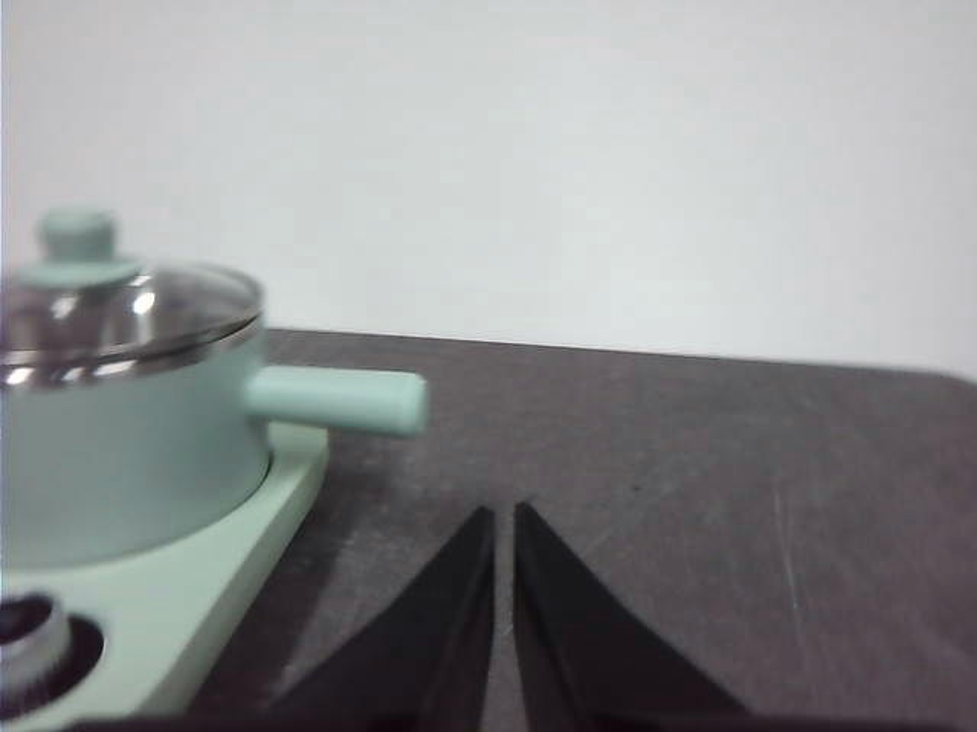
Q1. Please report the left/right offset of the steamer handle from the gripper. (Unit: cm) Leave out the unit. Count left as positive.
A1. 7.6

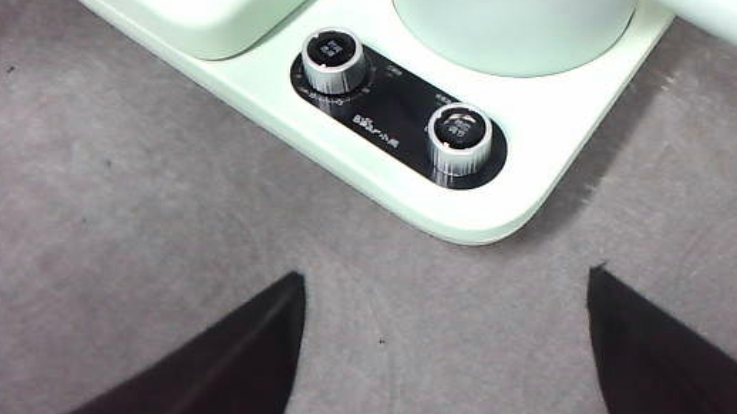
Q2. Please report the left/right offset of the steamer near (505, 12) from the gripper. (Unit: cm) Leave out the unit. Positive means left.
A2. -3.0

